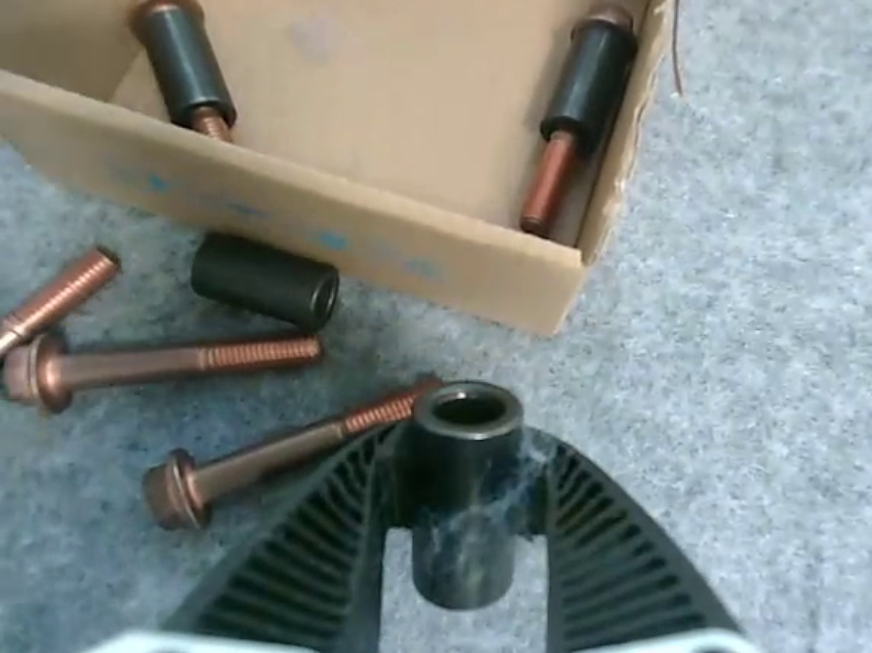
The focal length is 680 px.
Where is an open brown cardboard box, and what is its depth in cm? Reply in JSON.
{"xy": [337, 226], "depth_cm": 16.3}
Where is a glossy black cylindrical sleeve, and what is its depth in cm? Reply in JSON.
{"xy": [460, 510], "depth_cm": 10.9}
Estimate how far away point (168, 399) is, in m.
0.182
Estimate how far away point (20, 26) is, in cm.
17.0
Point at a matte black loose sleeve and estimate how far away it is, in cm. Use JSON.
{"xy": [267, 282], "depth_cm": 17.9}
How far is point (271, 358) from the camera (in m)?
0.181
